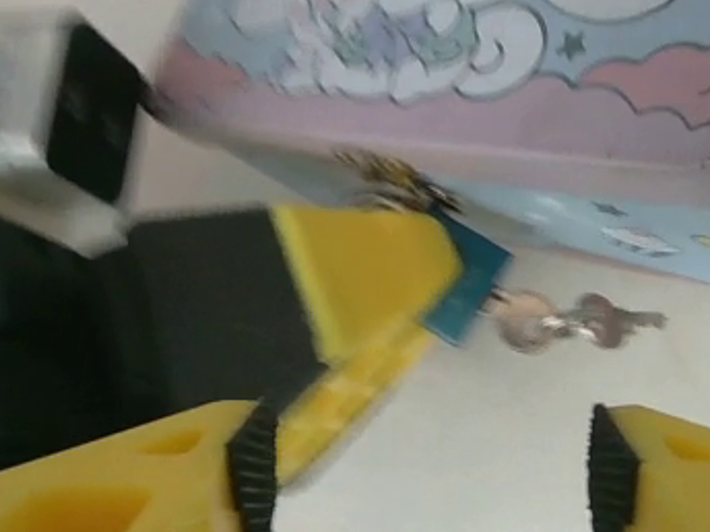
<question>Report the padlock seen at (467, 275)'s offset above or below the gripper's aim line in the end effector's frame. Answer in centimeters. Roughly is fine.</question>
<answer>down by 3</answer>
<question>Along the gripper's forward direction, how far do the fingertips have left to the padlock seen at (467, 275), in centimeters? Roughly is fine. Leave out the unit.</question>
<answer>8</answer>
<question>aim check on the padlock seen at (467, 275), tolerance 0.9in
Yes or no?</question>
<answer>No.</answer>
